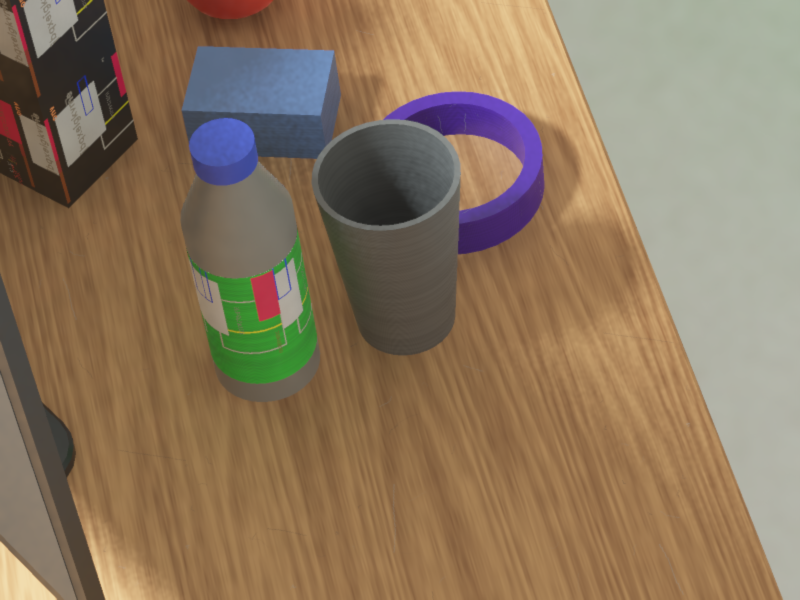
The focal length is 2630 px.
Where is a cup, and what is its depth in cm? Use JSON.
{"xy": [401, 258], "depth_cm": 124.8}
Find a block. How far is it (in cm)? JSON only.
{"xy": [267, 96], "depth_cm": 139.4}
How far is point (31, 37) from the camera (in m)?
1.31
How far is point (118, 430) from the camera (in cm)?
130.4
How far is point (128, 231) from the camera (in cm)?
138.8
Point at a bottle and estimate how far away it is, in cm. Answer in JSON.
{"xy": [247, 267], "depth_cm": 122.8}
